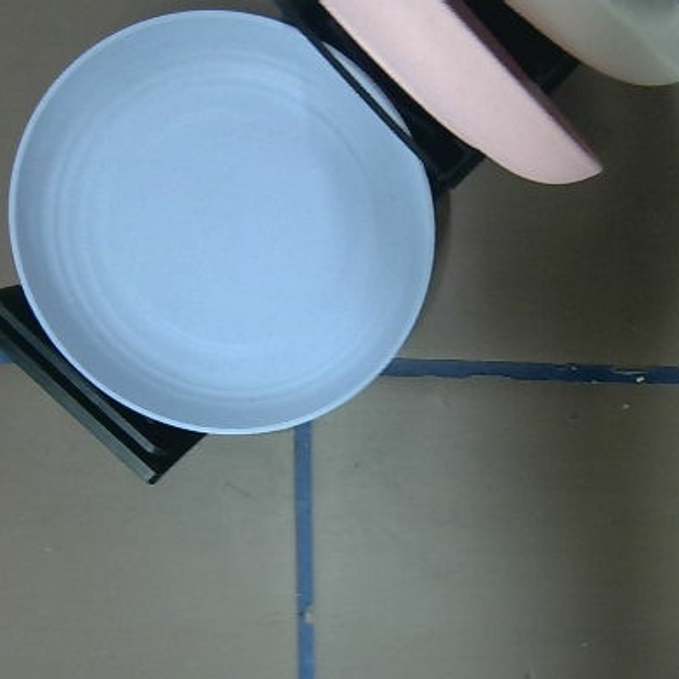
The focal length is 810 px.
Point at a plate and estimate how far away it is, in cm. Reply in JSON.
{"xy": [224, 221], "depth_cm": 42.5}
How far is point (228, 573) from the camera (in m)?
0.484
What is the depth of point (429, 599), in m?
0.488
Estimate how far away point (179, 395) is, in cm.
41.3
